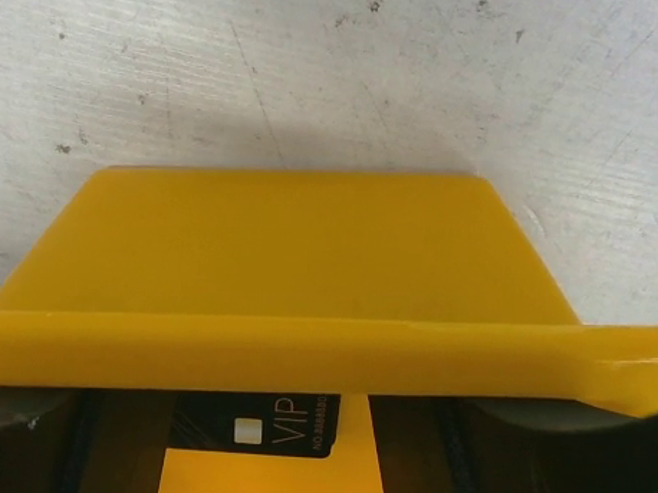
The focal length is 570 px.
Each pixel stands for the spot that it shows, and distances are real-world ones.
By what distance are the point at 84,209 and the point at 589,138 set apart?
0.401ft

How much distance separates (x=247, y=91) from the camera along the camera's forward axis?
0.135m

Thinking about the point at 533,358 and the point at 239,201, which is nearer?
the point at 533,358

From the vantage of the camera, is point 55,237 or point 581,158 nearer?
point 55,237

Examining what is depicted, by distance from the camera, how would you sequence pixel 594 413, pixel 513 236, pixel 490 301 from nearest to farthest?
pixel 594 413 < pixel 490 301 < pixel 513 236

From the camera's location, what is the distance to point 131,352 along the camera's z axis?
0.075 metres

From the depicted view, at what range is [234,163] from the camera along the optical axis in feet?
0.472

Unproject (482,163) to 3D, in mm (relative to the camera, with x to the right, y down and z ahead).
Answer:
(39, -21, 147)

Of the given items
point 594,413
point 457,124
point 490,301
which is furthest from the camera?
point 457,124

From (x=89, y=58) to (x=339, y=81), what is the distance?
2.36 inches

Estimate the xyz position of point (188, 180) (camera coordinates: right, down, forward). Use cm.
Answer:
(-3.4, -1.6, 13.5)

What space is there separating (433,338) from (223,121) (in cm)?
8.5

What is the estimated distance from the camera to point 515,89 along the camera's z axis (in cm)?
13.8

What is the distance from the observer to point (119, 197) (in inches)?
4.90

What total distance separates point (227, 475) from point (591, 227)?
13.9 centimetres

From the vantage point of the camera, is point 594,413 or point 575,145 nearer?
point 594,413

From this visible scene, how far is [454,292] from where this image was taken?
0.098 m

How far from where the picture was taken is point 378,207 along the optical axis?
4.99 inches

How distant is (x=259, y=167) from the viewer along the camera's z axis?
14.5 centimetres

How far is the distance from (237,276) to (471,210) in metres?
0.057

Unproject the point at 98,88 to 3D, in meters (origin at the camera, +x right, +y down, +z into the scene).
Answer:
(-0.056, -0.039, 0.132)

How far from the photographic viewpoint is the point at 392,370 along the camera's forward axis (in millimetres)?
78

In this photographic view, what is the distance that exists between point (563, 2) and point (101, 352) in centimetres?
12.0
